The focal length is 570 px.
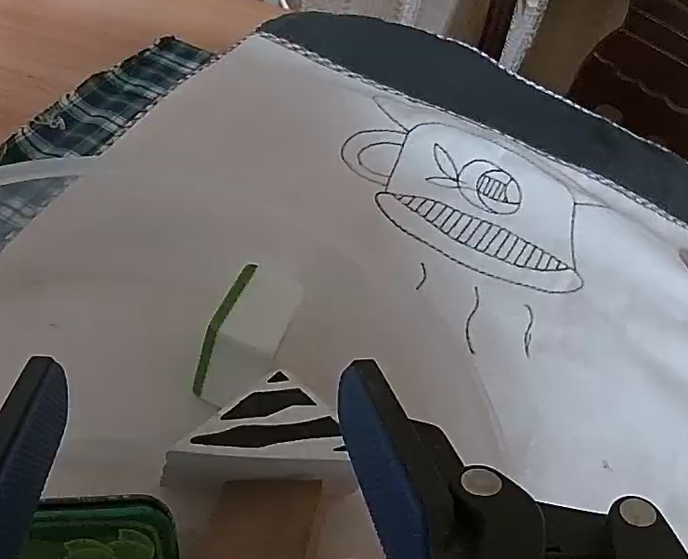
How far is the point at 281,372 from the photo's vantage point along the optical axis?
0.157 m

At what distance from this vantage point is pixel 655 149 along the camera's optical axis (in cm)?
40.3

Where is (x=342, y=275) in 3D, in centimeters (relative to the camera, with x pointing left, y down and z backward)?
(0.1, -0.2, -22.8)

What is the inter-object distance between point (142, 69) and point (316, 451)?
238mm

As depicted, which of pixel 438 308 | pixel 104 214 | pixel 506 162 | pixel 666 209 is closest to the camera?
pixel 104 214

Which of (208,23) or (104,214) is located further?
(208,23)

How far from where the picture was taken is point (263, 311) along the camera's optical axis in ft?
0.528

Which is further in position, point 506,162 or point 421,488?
point 506,162

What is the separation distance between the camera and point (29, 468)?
0.267 feet

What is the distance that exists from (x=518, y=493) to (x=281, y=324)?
0.308 feet

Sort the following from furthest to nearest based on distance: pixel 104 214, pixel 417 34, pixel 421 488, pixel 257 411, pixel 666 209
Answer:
1. pixel 417 34
2. pixel 666 209
3. pixel 104 214
4. pixel 257 411
5. pixel 421 488

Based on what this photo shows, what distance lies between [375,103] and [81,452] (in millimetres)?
249

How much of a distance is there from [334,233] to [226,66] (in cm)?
13.2

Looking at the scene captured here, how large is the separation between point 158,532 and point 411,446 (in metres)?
0.067

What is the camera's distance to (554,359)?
23.2cm

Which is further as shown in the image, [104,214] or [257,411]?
[104,214]

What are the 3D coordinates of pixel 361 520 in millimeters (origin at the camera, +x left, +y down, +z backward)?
(-9, 73, -163)

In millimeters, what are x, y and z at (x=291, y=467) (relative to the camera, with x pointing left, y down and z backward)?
(12, 48, -141)

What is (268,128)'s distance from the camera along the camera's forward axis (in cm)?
27.7

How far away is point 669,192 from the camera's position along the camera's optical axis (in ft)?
1.199

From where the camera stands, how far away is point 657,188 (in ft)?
1.193

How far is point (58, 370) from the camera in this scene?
10.2 centimetres
